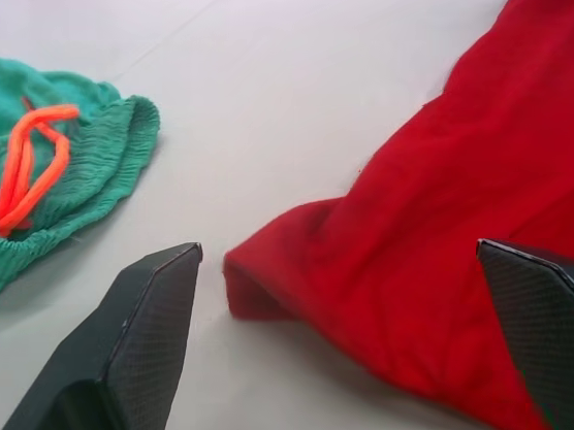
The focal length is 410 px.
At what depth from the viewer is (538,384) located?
75 millimetres

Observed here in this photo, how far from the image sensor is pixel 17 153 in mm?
172

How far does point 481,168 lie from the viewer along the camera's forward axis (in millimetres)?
175

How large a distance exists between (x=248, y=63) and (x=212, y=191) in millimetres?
119

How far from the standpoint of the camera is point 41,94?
0.225 metres

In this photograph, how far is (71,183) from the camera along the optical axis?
19.1 centimetres

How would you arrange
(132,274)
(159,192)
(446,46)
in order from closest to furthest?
1. (132,274)
2. (159,192)
3. (446,46)

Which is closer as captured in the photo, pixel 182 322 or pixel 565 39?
pixel 182 322

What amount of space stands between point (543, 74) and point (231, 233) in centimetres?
18.7

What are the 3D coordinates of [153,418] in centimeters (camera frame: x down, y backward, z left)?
(3.5, -6.9, 2.3)

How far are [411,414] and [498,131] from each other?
136 millimetres

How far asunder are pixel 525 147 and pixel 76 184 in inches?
8.29

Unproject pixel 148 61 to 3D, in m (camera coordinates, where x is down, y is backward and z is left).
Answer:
(-0.112, -0.296, 0.101)

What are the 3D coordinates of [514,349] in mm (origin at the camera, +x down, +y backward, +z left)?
(28, -82, -47)

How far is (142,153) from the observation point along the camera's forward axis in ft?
0.715

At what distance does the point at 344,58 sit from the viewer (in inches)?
10.62

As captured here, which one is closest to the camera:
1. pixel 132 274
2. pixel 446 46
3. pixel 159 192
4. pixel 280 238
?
pixel 132 274

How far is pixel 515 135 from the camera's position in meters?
0.191

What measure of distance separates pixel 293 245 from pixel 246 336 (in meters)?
0.040

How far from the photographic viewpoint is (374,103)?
0.770 feet

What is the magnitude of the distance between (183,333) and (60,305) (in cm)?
10.5

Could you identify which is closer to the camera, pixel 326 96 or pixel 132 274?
pixel 132 274

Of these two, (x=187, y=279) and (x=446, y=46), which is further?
(x=446, y=46)
